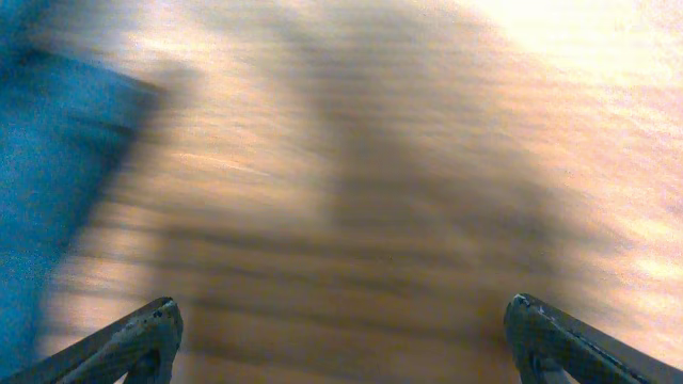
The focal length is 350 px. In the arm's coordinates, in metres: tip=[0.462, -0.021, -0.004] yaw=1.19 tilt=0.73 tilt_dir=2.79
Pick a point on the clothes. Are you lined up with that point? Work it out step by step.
Clothes: at (48, 171)
Spot straight below the gripper: (341, 313)
Gap right in the picture ≈ -0.100 m
Gap up in the picture ≈ 0.044 m
Picture right, in the arm's axes = (cos(yaw), sin(yaw)) = (cos(1.19), sin(1.19)) = (0.372, 0.928)
Picture up, in the arm's axes = (-sin(yaw), cos(yaw)) = (-0.928, 0.372)
Move = gap right * picture right + gap up * picture up = -0.100 * (0.372, 0.928) + 0.044 * (-0.928, 0.372) = (-0.078, -0.076) m
New position = tip + move = (0.462, -0.021) + (-0.078, -0.076) = (0.384, -0.097) m
Distance to move = sqrt((-0.078)^2 + (-0.076)^2) = 0.109 m
Lined up (within 0.02 m)? 0.109 >= 0.02, so no
